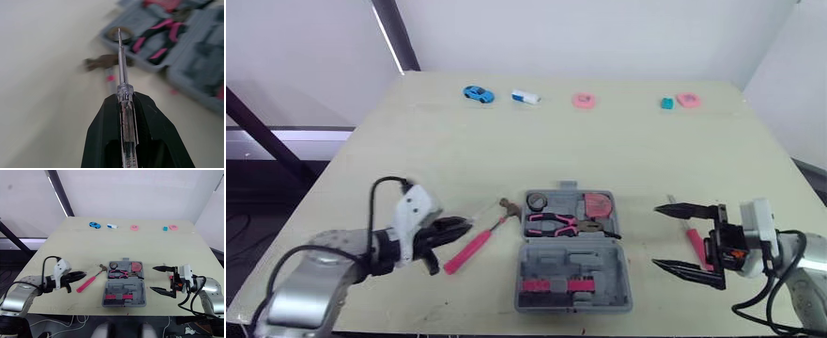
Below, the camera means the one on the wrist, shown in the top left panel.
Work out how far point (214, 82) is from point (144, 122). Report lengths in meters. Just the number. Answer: 0.163
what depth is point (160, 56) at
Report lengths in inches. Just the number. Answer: 7.7
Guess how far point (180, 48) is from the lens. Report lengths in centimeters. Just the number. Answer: 20.0
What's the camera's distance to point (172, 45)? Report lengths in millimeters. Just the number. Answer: 206
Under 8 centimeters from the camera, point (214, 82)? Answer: no
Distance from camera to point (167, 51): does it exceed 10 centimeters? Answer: yes
